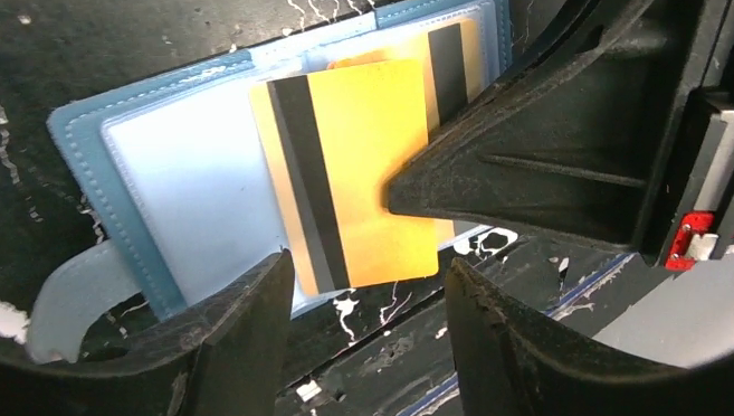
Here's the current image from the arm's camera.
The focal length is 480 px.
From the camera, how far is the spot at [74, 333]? 15.5 centimetres
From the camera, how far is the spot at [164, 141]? 14.3 centimetres
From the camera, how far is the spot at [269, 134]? 15.7 centimetres
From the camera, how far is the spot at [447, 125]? 16.2 centimetres
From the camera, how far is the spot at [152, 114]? 13.9 centimetres
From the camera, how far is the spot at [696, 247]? 13.3 centimetres
